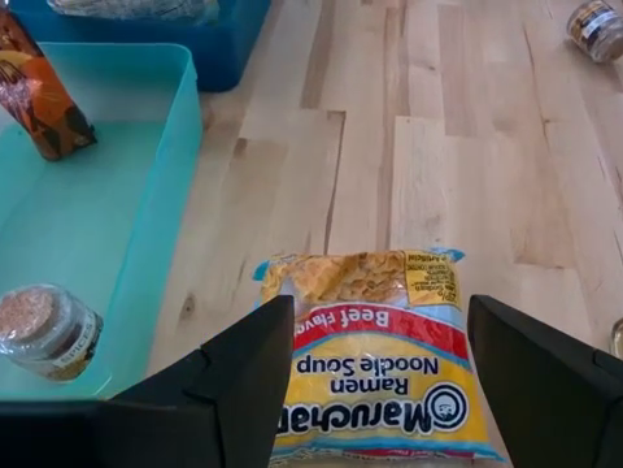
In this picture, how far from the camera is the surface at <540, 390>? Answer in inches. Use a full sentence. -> The z-distance from the camera to the surface at <540, 390> is 2.8 in.
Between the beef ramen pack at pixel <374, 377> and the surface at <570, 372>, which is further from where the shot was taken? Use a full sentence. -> As for the surface at <570, 372> and the beef ramen pack at pixel <374, 377>, the farther away is the beef ramen pack at pixel <374, 377>.
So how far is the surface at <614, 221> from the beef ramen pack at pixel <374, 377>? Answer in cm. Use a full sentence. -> The estimated distance from the beef ramen pack at pixel <374, 377> to the surface at <614, 221> is 23.6 cm.
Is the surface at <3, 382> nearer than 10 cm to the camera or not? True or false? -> False.
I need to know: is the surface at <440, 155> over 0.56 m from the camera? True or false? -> False.
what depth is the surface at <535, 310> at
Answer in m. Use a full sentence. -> In this image, the depth of the surface at <535, 310> is roughly 0.263 m.
